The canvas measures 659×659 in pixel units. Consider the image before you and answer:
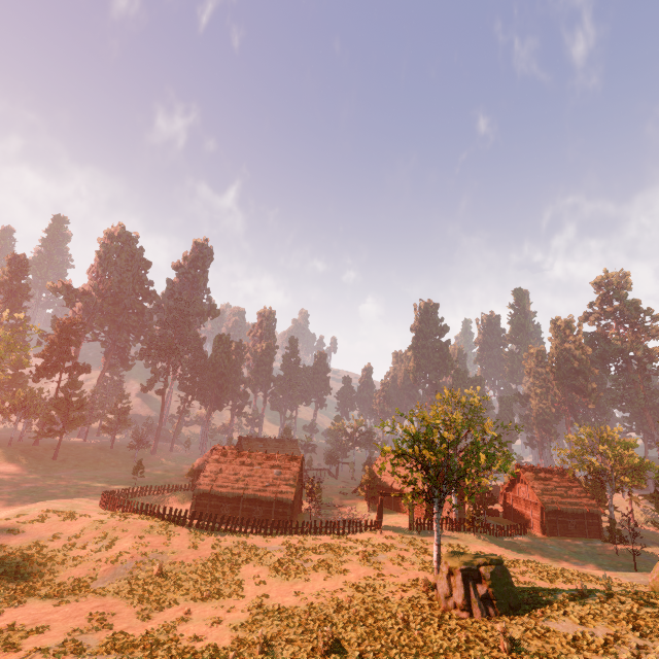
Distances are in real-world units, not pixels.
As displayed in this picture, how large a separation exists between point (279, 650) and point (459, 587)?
8.61 meters

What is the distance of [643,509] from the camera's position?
60969 millimetres

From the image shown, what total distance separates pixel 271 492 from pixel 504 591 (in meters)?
29.9

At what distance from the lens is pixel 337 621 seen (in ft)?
51.5

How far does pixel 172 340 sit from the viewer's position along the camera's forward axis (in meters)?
75.8

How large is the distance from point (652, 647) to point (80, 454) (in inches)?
3047

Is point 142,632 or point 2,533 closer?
point 142,632

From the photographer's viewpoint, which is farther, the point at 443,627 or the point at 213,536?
the point at 213,536

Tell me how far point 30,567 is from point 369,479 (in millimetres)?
39271

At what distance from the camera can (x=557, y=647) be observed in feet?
39.1

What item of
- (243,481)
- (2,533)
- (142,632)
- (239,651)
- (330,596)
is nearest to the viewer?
(239,651)

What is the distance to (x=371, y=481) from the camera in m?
50.8

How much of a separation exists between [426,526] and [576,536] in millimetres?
21055

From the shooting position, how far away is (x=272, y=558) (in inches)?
980

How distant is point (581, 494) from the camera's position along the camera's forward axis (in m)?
44.7

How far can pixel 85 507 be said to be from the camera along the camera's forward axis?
3228 cm

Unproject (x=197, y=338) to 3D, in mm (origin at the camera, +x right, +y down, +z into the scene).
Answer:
(-31548, 2087, 78562)

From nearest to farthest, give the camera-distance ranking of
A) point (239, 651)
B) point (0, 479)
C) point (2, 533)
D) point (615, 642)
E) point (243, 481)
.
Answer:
point (615, 642) → point (239, 651) → point (2, 533) → point (243, 481) → point (0, 479)

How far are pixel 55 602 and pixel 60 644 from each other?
466 centimetres

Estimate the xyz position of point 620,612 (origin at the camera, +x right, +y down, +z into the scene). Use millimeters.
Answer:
(12284, 11936, 13914)

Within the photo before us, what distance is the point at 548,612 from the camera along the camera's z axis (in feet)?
48.3

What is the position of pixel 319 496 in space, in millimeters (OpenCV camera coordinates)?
(-1491, 25502, 50219)

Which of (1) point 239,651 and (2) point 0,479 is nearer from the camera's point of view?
(1) point 239,651
